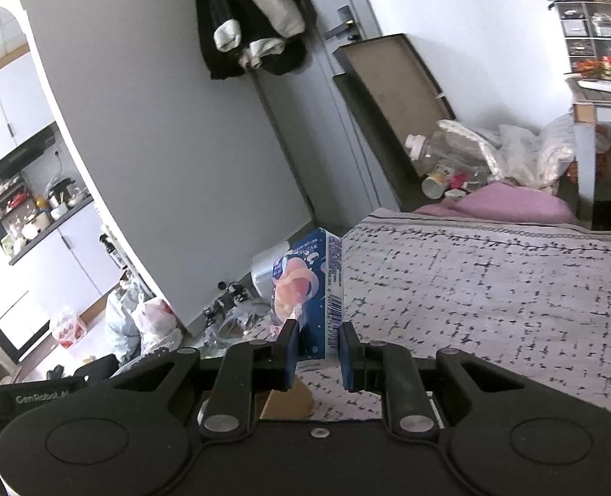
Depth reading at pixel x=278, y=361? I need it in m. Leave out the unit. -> 0.095
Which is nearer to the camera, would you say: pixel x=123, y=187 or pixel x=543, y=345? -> pixel x=543, y=345
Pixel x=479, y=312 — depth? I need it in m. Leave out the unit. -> 0.417
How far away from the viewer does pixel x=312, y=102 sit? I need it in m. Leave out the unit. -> 1.331
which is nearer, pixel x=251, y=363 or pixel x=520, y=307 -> pixel x=251, y=363
